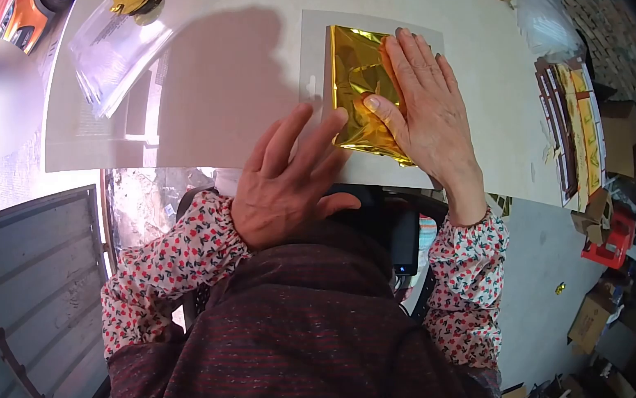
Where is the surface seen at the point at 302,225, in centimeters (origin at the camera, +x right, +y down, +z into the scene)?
(-2.3, 3.9, 37.5)

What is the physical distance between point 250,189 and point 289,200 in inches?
1.57

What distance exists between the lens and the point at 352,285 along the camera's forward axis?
319 mm

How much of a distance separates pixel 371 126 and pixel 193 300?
16.72 inches

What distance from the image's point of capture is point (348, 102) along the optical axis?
0.733ft

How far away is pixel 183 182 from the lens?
1.026 meters

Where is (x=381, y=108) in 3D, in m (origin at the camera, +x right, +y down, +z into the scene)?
(0.061, -0.086, 0.224)

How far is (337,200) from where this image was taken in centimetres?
24.0

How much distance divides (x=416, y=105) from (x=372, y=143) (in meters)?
0.058

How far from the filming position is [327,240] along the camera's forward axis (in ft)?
1.280

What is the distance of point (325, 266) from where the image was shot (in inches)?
12.51

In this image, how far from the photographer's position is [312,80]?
0.236 metres

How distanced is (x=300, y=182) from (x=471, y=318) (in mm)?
263

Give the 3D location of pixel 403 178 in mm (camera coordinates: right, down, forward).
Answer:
(91, -23, 258)

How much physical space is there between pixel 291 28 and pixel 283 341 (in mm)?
318

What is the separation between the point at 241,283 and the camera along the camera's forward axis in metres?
0.313

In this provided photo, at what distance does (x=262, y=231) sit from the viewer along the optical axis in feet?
0.752

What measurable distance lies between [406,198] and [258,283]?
42.7cm
